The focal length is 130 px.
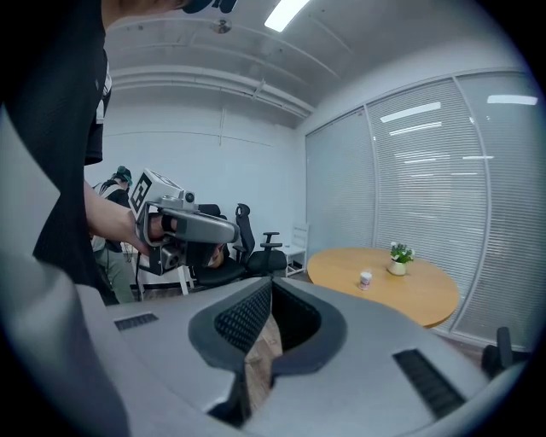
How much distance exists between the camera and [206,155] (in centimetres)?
163.5

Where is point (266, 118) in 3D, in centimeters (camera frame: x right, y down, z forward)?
(-13.3, -182.2, 206.4)

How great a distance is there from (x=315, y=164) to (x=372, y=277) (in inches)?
71.72

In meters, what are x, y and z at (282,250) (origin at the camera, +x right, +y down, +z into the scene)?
(0.154, 0.587, 2.127)

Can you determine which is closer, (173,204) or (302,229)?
(173,204)

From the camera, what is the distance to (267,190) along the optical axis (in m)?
2.113

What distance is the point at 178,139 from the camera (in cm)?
143.0

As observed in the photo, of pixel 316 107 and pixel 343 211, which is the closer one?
pixel 343 211

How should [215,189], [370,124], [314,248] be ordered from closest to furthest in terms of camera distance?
[370,124] < [215,189] < [314,248]

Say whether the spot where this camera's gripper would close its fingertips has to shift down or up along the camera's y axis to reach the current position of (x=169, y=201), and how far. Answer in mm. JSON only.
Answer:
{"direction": "up", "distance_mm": 75}

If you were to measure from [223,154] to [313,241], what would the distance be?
6.502 feet

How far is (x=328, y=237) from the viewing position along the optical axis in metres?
1.765

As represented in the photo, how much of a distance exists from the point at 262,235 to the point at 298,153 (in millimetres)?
1672

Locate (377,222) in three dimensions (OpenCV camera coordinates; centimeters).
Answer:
(111.7, 7.1, 116.5)

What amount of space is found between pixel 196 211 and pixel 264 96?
2236 mm

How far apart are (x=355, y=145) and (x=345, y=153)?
0.554ft

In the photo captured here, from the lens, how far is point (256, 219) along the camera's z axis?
204.1 centimetres

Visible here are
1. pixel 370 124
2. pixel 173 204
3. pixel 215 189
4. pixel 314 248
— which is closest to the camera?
pixel 173 204

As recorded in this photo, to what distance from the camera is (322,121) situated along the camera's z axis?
1.724 meters

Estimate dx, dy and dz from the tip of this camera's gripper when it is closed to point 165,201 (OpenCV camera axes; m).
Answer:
(-0.159, -0.076, 0.055)

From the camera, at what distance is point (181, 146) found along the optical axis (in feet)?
4.784

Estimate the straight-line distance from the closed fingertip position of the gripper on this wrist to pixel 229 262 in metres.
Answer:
1.570

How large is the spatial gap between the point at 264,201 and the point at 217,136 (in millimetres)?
1257

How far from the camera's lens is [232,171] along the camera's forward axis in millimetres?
1833

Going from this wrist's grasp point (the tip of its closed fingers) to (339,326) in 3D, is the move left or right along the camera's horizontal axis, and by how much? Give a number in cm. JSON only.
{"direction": "right", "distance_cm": 3.5}

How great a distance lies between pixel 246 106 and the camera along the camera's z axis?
73.14 inches

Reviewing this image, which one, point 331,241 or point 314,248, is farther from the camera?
point 314,248
